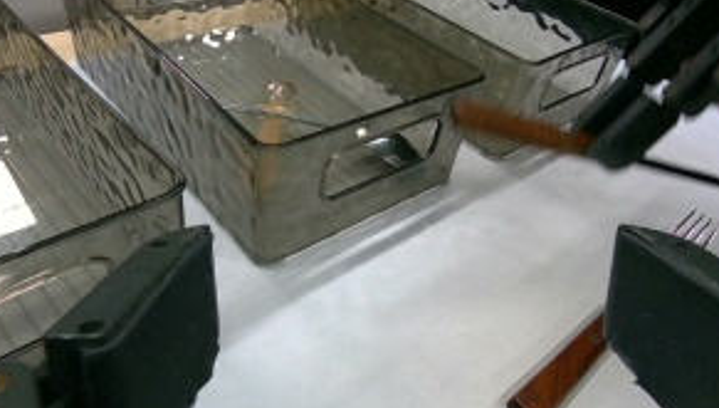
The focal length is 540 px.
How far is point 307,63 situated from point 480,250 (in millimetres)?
224

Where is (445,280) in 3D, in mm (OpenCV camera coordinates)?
(47, 41, 288)

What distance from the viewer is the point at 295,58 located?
0.453 m

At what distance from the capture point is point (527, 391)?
230 millimetres

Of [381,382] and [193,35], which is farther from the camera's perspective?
[193,35]

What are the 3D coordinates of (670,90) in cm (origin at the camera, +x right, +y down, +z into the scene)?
(13.9, -5.1, 23.7)

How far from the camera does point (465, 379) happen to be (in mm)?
242

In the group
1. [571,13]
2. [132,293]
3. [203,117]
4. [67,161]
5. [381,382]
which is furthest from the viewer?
[571,13]

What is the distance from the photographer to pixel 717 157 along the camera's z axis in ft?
1.428

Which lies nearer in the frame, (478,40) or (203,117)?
(203,117)

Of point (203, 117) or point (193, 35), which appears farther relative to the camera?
point (193, 35)

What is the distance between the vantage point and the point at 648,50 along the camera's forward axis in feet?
0.889

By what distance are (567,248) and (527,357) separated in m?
0.092

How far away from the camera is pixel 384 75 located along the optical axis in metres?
0.376

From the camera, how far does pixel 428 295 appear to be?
0.278 metres

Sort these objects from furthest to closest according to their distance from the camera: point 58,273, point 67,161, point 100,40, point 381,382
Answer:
point 100,40, point 67,161, point 381,382, point 58,273

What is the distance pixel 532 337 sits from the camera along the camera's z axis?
0.873 feet

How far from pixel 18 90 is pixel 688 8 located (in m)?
0.387

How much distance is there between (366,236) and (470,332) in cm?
8.0

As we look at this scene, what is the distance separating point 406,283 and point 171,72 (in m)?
0.161

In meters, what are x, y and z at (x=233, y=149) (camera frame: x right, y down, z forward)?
(-0.057, -0.025, 0.247)

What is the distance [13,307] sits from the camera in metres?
0.237

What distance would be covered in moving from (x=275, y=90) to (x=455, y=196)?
0.530 ft
